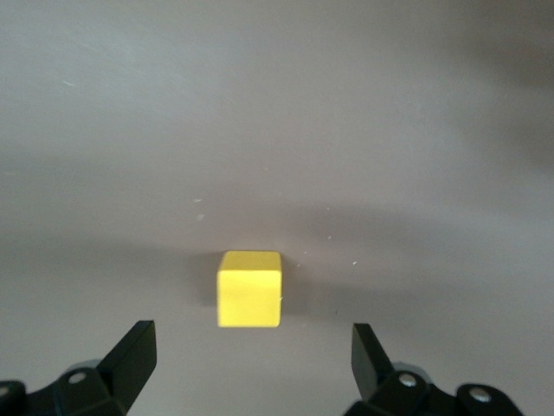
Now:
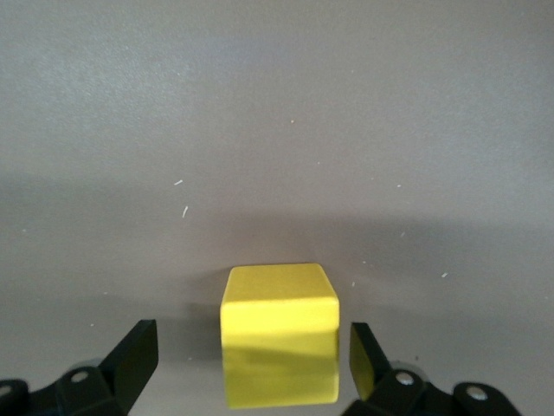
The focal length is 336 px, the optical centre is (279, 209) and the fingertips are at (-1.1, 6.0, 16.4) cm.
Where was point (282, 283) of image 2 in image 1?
[254, 262]
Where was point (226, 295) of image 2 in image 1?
[220, 267]
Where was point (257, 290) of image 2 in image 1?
[239, 265]
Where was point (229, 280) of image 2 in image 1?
[223, 258]
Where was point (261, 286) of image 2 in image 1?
[242, 262]
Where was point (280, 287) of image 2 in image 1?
[253, 264]
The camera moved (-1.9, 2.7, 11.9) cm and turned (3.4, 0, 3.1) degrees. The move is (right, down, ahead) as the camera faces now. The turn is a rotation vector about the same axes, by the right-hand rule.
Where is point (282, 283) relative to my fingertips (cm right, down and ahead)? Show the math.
Match in image 1: (254, 262)
Lens distortion: small
With the camera's turn undone = (254, 262) rotated by (-3.4, 0, -3.1) degrees = (257, 284)
Shift in x = 257 - 282 = -25 px
Pixels from centre = 257 - 279 = -22 px
Depth = (focal length × move right - pixels from centre × move ahead) / shift = (336 × (-1.9) - (-22) × 11.9) / (-25) = (-638.4 - (-261.8)) / (-25) = -376.6 / (-25) = 15.1 cm
Right of the camera = (x - centre x) × depth / focal length = (282 - 279) × 15.1 / 336 = 0.1 cm
Down from the camera = (y - centre y) × depth / focal length = (283 - 209) × 15.1 / 336 = 3.3 cm
From the fingertips = (right, down, depth) - fingertips = (0.1, 3.3, 15.1) - (-1.1, 6.0, 16.4) = (1.2, -2.7, -1.3) cm
Between the fingers? no
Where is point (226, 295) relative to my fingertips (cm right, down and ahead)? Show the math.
Match in image 1: (220, 267)
Lens distortion: small
With the camera's turn undone = (220, 267) rotated by (-3.4, 0, -3.1) degrees = (223, 291)
Shift in y = 291 - 295 = -4 px, too small to triangulate
Depth by eye ≈ 14.5 cm
Right of the camera = (x - centre x) × depth / focal length = (226 - 279) × 14.5 / 336 = -2.3 cm
Down from the camera = (y - centre y) × depth / focal length = (295 - 209) × 14.5 / 336 = 3.7 cm
From the fingertips = (right, down, depth) - fingertips = (-2.3, 3.7, 14.5) - (-1.1, 6.0, 16.4) = (-1.2, -2.3, -1.9) cm
Between the fingers? no
